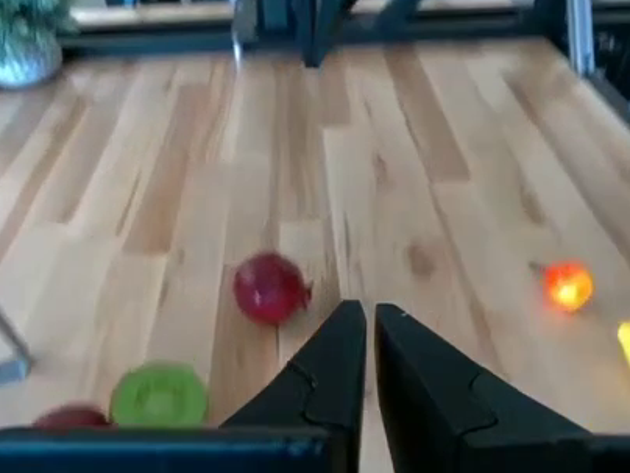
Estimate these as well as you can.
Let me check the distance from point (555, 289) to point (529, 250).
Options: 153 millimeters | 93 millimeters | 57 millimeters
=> 57 millimeters
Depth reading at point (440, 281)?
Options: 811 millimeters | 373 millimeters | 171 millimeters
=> 373 millimeters
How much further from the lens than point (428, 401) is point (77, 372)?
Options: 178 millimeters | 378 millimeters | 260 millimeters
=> 260 millimeters
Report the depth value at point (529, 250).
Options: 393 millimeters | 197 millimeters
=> 393 millimeters
